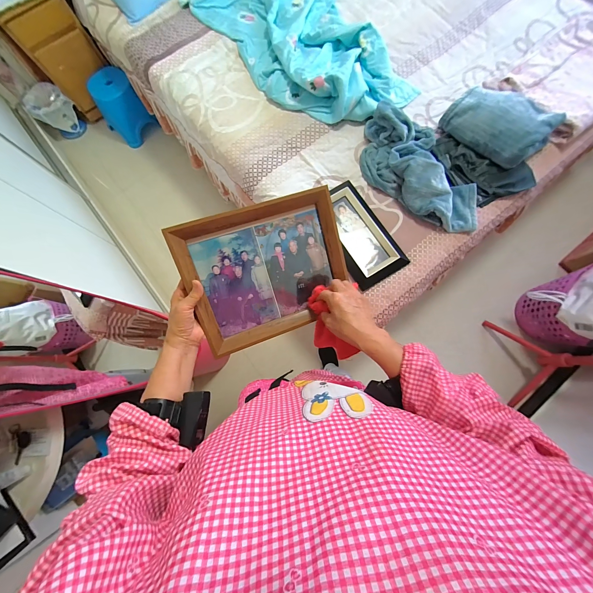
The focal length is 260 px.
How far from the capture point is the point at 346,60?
1.01 meters

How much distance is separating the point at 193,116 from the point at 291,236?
104.3 cm

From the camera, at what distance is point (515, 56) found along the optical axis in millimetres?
1117

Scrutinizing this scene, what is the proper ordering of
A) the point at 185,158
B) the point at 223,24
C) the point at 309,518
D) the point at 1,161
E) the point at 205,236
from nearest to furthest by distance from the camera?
the point at 309,518, the point at 205,236, the point at 1,161, the point at 223,24, the point at 185,158

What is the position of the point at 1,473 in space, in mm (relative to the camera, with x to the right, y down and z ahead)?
(-622, 374, 545)

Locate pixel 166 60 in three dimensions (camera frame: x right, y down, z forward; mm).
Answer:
(-602, -1094, 1198)

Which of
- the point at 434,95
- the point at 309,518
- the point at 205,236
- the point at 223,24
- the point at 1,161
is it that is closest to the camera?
the point at 309,518

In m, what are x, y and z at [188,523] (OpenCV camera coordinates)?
(-0.075, 0.157, 0.179)

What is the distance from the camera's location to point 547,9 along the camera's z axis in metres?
1.19

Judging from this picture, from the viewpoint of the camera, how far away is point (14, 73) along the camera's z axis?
5.240 feet

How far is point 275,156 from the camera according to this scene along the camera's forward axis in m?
1.05

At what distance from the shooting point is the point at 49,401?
78.9 cm

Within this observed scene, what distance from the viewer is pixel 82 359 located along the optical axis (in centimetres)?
218.9

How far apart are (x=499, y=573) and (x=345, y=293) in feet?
1.06

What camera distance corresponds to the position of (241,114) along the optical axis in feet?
3.67

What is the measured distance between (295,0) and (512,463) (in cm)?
177.0

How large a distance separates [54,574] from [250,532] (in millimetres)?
124

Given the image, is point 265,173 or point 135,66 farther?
point 135,66

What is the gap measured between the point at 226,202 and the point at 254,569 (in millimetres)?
1564

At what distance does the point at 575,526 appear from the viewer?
0.17 meters

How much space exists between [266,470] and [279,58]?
4.701 ft

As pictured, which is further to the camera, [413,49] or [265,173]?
[413,49]
